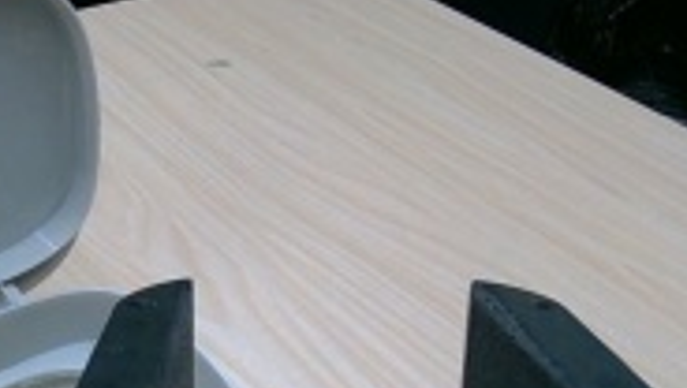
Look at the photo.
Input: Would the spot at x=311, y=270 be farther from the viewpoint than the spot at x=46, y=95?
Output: yep
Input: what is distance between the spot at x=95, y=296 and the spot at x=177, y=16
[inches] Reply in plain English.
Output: About 16.0 in.
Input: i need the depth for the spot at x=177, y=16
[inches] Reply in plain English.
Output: 22.4 in, roughly.
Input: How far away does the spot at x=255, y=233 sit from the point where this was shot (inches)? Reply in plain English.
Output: Roughly 15.3 in from the viewpoint.
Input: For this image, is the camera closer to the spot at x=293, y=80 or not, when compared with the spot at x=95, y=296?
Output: nope
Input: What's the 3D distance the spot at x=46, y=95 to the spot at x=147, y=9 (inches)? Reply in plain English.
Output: Around 16.2 in, point to point.
